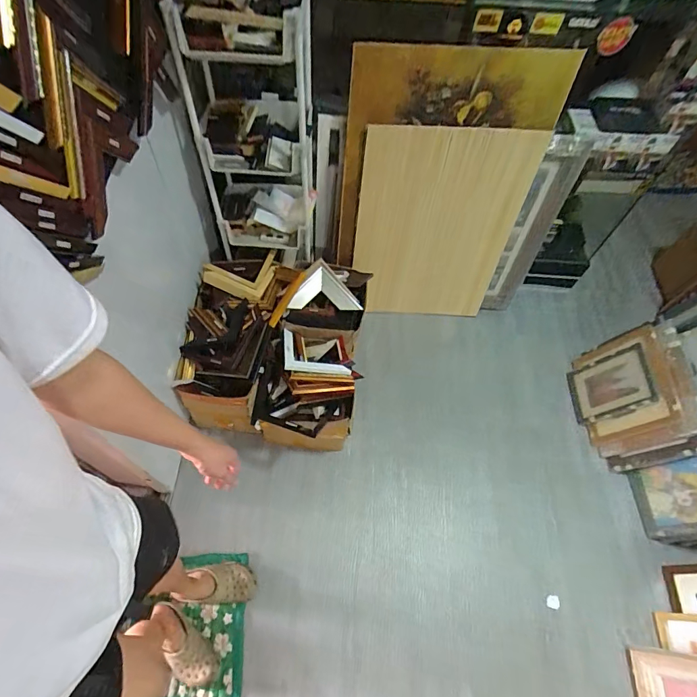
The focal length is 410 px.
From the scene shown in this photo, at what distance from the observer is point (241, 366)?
1276 mm

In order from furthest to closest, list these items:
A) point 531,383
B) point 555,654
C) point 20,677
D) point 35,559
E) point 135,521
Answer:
point 531,383 → point 555,654 → point 135,521 → point 20,677 → point 35,559

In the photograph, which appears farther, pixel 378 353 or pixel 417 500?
pixel 378 353

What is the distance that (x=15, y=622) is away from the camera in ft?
0.877

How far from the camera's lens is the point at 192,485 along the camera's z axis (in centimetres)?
130.0

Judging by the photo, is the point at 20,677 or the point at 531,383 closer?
the point at 20,677

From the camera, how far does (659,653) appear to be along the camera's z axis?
1119 mm

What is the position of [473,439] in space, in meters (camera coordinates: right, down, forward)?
(0.450, 0.344, 1.527)

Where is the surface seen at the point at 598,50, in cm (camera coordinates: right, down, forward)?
(68.6, -82.2, 131.9)

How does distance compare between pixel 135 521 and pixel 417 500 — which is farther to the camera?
pixel 417 500

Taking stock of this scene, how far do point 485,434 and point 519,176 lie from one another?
86.7cm

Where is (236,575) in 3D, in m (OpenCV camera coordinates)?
(-0.339, 0.679, 1.126)

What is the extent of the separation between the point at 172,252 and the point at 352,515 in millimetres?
1002

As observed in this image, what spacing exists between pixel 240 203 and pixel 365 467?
0.991 meters

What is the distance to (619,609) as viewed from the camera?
126.1cm

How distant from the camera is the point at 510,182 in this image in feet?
4.739

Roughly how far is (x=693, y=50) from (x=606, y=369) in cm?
96.1

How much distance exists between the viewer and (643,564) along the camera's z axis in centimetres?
133.4

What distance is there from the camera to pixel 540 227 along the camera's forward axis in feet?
5.503

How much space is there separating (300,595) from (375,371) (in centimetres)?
84.4

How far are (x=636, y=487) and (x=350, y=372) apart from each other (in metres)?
1.077

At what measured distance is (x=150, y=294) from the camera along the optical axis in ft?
3.848

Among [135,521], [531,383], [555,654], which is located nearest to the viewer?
[135,521]
